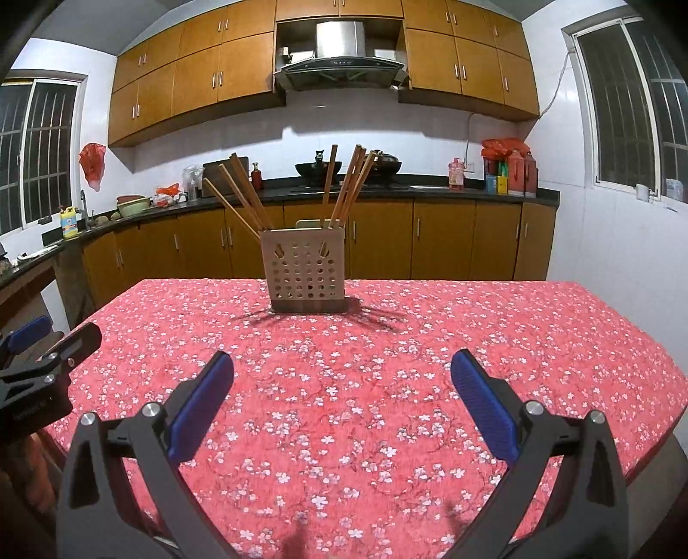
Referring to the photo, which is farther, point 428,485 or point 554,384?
point 554,384

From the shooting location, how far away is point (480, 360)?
30.3 centimetres

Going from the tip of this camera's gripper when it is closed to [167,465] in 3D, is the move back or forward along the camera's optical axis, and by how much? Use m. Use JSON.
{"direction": "back", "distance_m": 0.087}

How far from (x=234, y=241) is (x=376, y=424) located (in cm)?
155.1

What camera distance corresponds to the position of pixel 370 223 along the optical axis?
5.003ft

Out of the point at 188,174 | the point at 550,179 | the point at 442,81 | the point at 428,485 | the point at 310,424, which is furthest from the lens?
the point at 188,174

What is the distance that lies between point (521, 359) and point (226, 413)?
0.375m

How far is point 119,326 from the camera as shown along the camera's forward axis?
374 millimetres

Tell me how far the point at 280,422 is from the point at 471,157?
231.6cm

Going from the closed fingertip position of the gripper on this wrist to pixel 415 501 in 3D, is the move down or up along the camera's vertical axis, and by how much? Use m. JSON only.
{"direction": "down", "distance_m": 0.137}

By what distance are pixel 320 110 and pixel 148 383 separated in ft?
6.886

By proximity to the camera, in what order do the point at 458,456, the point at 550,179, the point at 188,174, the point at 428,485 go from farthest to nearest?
the point at 188,174 → the point at 550,179 → the point at 458,456 → the point at 428,485

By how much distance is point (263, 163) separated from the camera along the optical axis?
190.2 cm

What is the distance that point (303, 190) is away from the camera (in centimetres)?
156.5

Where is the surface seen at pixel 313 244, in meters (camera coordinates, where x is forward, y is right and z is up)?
(0.397, -0.045, 0.054)

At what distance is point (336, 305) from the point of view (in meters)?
0.442

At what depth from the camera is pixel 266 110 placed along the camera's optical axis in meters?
1.745

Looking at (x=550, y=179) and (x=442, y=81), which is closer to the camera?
(x=442, y=81)

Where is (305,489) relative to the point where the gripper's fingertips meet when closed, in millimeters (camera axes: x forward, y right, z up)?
(34, -31, -132)

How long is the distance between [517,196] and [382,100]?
4.121ft

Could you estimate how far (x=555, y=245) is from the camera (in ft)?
4.960

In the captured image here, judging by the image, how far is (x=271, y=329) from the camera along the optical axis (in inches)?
15.62

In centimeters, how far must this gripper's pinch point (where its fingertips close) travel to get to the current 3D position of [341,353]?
21.8

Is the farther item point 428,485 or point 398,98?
point 398,98

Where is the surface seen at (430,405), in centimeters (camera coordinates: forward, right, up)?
(24.6, 9.2, -13.2)

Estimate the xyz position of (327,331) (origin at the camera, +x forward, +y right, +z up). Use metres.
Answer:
(0.390, -0.022, -0.076)

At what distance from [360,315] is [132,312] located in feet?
1.556
